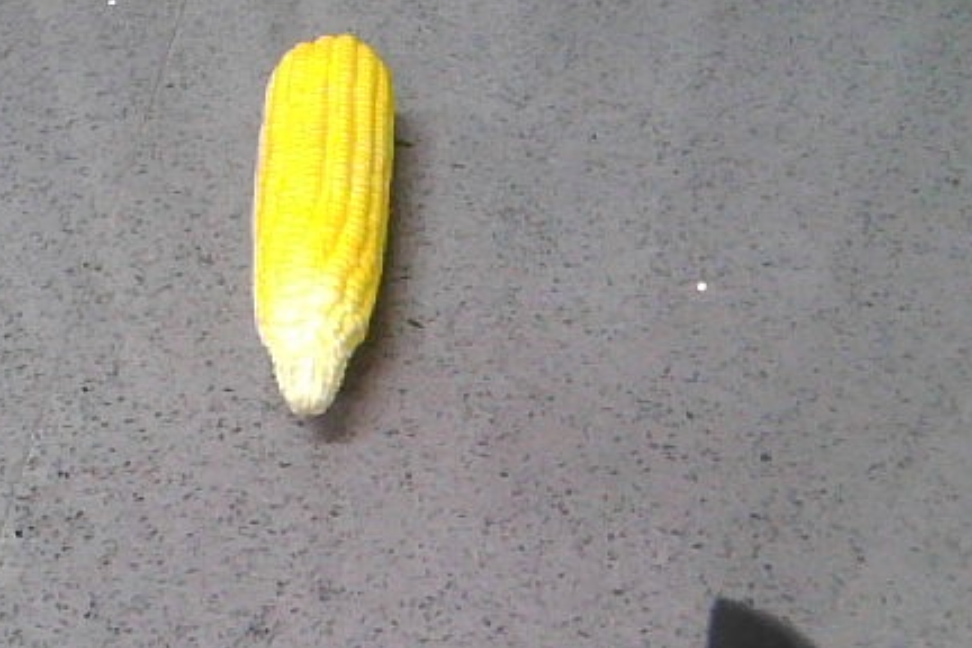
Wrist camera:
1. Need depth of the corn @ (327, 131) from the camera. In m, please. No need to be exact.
0.40 m
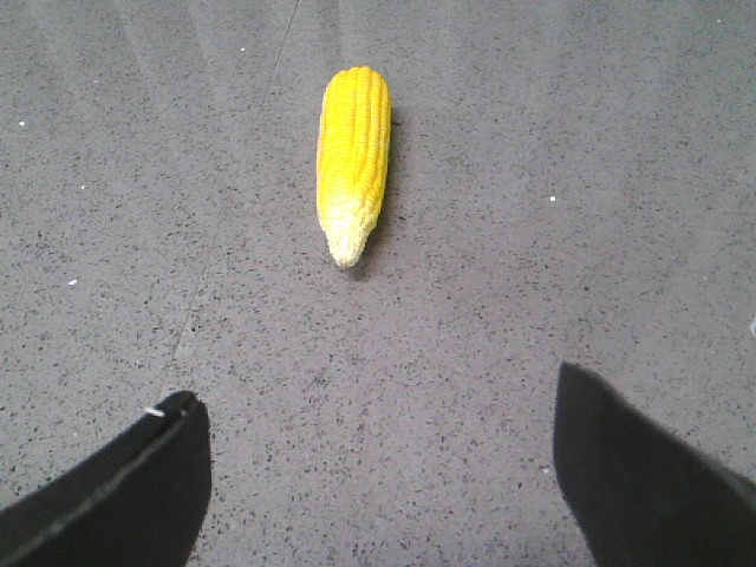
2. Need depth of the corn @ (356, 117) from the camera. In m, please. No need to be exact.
0.40 m
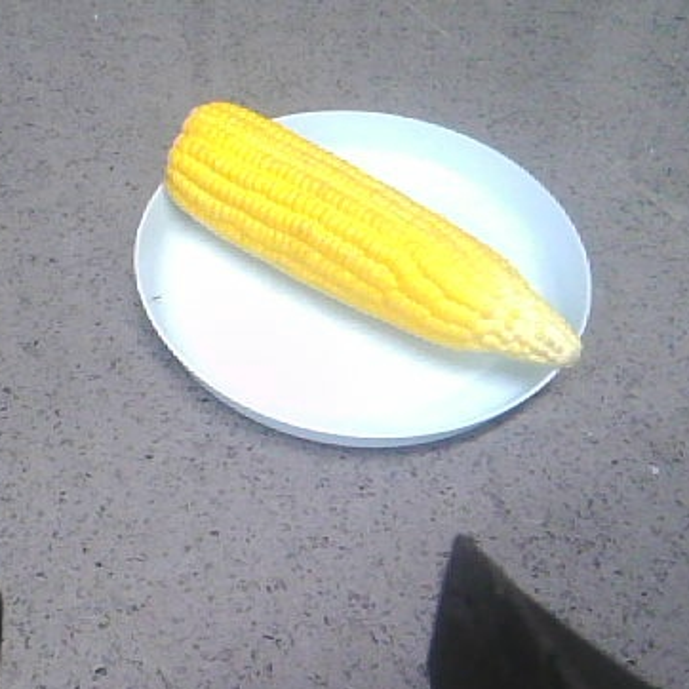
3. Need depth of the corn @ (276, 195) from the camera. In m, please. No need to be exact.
0.36 m
